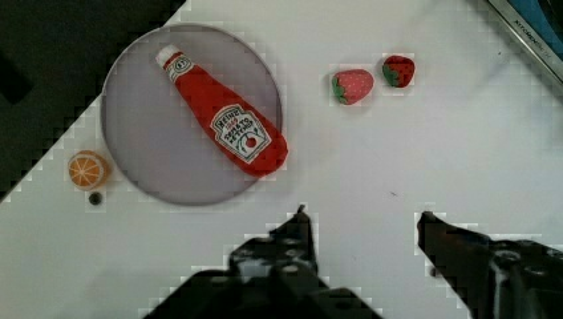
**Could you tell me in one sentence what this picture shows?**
A black gripper is over a white surface with a greyish plate holding a red Heinz ketchup bottle shape, two strawberry-like items to its right and a small orange-slice-like item to its left.

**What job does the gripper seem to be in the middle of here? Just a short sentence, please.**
It seems to be sorting or moving food-like items on and around a plate.

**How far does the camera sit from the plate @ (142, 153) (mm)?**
In camera coordinates, the plate @ (142, 153) has a depth of 527 mm.

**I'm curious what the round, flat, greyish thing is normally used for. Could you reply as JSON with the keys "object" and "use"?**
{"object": "plate", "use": "holding or serving food"}

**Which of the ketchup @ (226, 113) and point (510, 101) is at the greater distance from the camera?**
Between point (510, 101) and the ketchup @ (226, 113), the one that lies farther from the camera is point (510, 101).

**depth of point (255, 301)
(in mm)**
The camera sees point (255, 301) at a depth of 105 mm.

